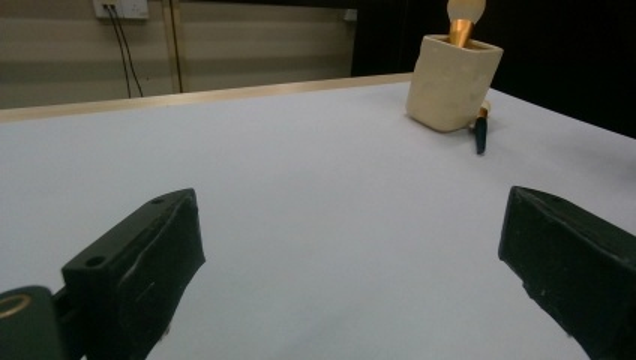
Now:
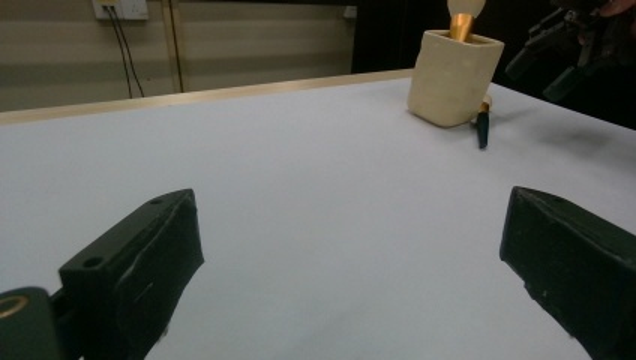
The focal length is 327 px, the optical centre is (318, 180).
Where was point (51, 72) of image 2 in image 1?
[50, 70]
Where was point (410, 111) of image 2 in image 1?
[408, 116]
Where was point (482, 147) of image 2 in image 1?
[480, 152]
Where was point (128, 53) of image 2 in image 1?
[127, 52]
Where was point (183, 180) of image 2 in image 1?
[182, 181]
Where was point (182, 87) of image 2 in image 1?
[181, 88]
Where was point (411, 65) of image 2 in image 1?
[410, 69]
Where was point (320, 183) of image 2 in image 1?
[316, 187]
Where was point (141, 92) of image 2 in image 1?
[140, 92]
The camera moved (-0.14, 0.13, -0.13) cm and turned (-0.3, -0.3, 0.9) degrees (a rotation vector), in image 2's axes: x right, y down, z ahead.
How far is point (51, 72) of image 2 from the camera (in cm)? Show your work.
In image 1: (50, 70)
Lens distortion: small
With the camera's turn undone = (50, 70) rotated by (0.3, 0.3, -0.9) degrees = (51, 73)
Disparity in y = 73 - 72 = 1 px, too small to triangulate
Depth ≈ 115.2 cm
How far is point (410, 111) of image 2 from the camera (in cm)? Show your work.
In image 1: (408, 116)
Lens distortion: small
With the camera's turn undone = (408, 116) rotated by (0.3, 0.3, -0.9) degrees = (409, 113)
Disparity in y = 113 - 111 = 2 px, too small to triangulate
Depth ≈ 47.8 cm
